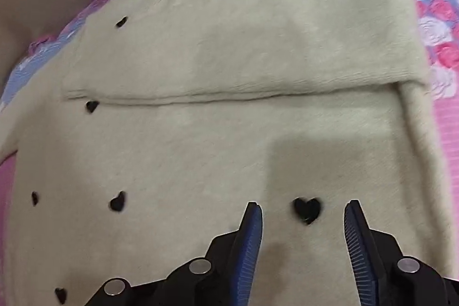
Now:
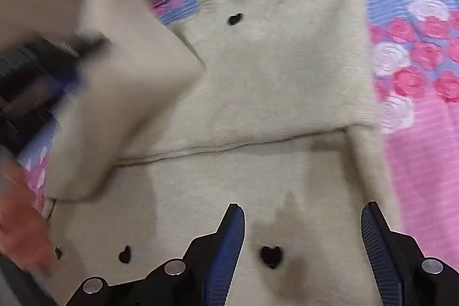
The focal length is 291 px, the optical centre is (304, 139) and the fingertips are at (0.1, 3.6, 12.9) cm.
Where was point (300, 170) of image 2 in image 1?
[341, 124]
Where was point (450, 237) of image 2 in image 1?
out of view
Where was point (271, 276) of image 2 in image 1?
[306, 232]
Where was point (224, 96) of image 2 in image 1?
[256, 43]
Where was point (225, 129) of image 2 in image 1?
[256, 74]
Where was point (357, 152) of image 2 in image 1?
[410, 109]
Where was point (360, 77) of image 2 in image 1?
[411, 38]
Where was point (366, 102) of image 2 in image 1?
[419, 61]
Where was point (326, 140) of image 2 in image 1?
[372, 96]
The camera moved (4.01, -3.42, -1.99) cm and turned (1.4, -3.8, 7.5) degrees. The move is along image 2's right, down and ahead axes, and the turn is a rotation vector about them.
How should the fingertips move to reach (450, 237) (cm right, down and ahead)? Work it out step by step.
Same point in image 1: out of view, so can't triangulate
Estimated depth ~ 17.8 cm
Right of the camera ~ 10.3 cm
Down from the camera ~ 6.9 cm
Offset = (right, down, depth) - fingertips = (10.3, 6.9, 17.8) - (0.1, 3.6, 12.9) = (10.2, 3.3, 4.9) cm
Is that point where the fingertips would close? no
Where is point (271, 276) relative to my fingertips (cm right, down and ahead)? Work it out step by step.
Same point in image 1: (306, 232)
Lens distortion: noticeable, but triangulation still works here
Corrected for the turn = (306, 232) rotated by (-1.4, 3.8, -7.5) degrees = (338, 238)
Disparity in x = 338 - 271 = 67 px
Pixels from centre = 338 - 304 = 34 px
Depth = (focal length * move right - pixels from centre * move ahead) / disparity = (291 * 4.01 - 34 * (-1.99)) / 67 = (1166.91 - (-67.66)) / 67 = 1234.57 / 67 = 18.4 cm
Right of the camera ~ -2.3 cm
Down from the camera ~ 9.4 cm
Offset = (right, down, depth) - fingertips = (-2.3, 9.4, 18.4) - (0.1, 3.6, 12.9) = (-2.4, 5.8, 5.5) cm
Is that point where the fingertips would close? no
